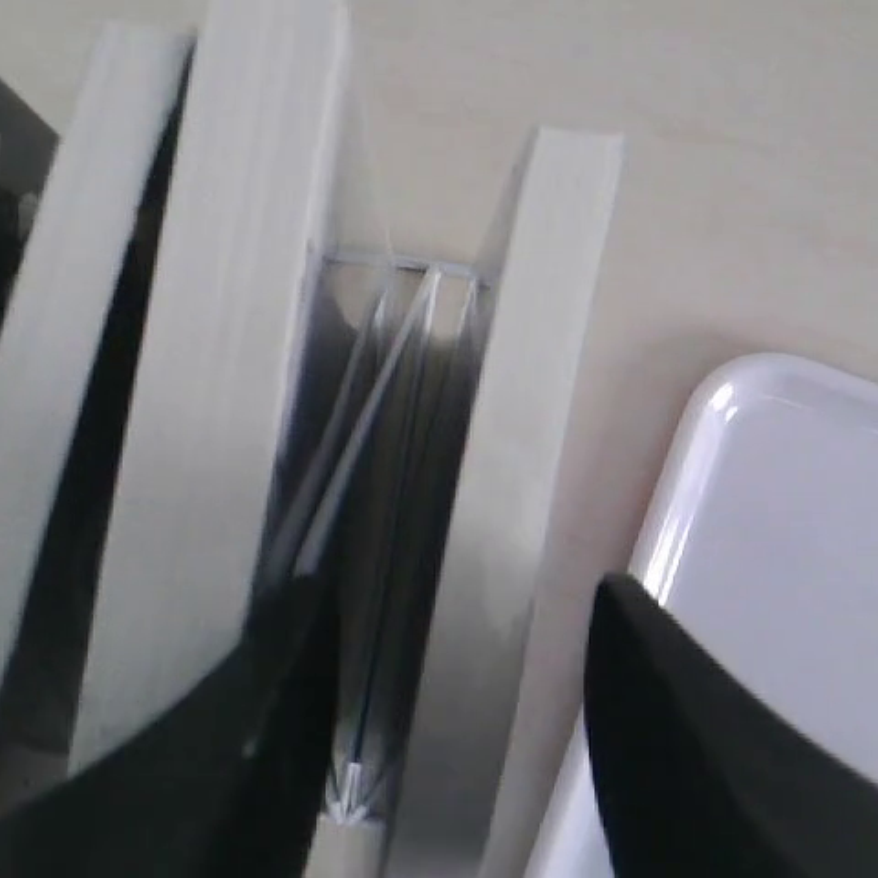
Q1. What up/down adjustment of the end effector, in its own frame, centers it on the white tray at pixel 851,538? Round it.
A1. 8cm down.

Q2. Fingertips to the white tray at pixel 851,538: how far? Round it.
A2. 23cm.

